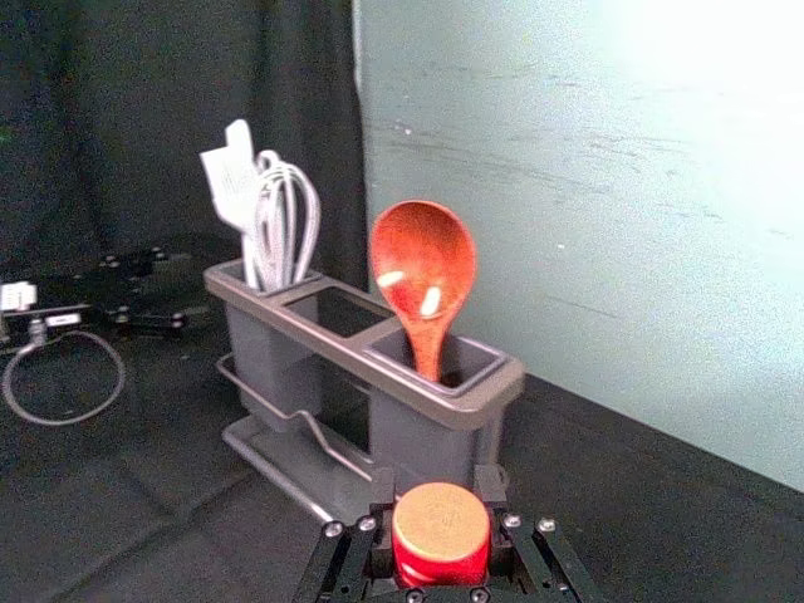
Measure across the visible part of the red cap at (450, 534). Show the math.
Actual size ≈ 2.6 cm
Endpoints: (392, 534), (491, 534)
Size in pixels = 491 - 392 = 99 px
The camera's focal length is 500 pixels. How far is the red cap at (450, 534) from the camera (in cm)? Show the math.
Distance from the camera = focal length · actual size / size in pixels = 500 · 2.6 / 99 = 13.1 cm
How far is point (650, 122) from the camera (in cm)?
64.4
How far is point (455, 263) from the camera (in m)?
0.28
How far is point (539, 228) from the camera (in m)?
0.80
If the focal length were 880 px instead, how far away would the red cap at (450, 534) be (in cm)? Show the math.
Distance from the camera = focal length · actual size / size in pixels = 880 · 2.6 / 99 = 23.1 cm
